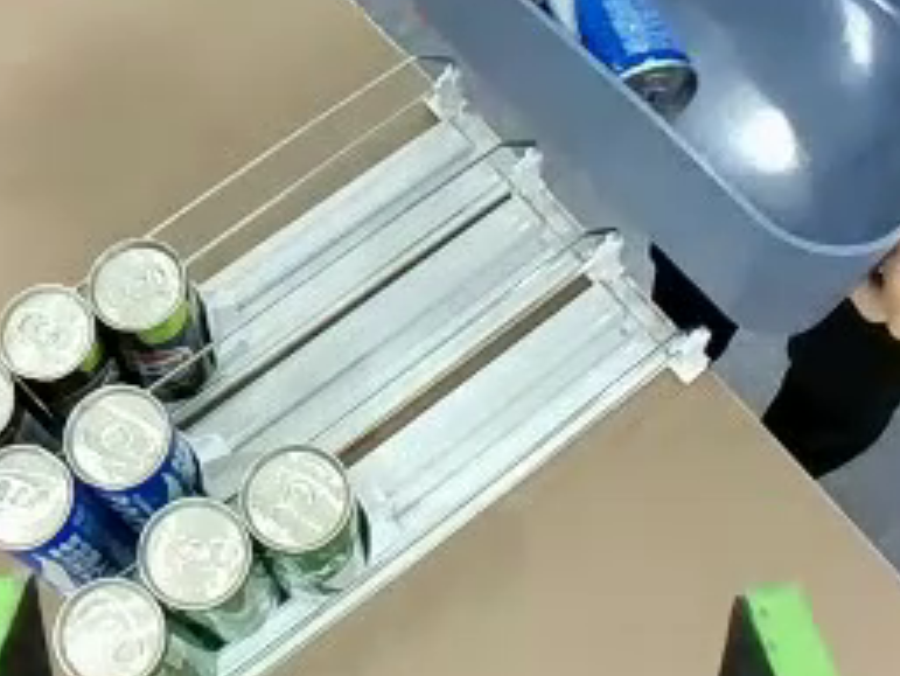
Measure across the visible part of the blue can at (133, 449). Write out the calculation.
True size ≈ 5.0 cm
Endpoints: (84, 482), (172, 424)
Size in the image = √((172 − 84)² + (482 − 424)²) = 105 px
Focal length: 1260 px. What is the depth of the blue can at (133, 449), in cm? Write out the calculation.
Depth = focal length × true size ÷ size in the image = 1260 × 5.0 ÷ 105 = 60.0 cm
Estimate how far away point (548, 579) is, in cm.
68.1
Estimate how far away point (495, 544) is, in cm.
69.0
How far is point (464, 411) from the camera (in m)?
0.719
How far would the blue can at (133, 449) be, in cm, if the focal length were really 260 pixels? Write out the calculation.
Depth = focal length × true size ÷ size in the image = 260 × 5.0 ÷ 105 = 12.4 cm
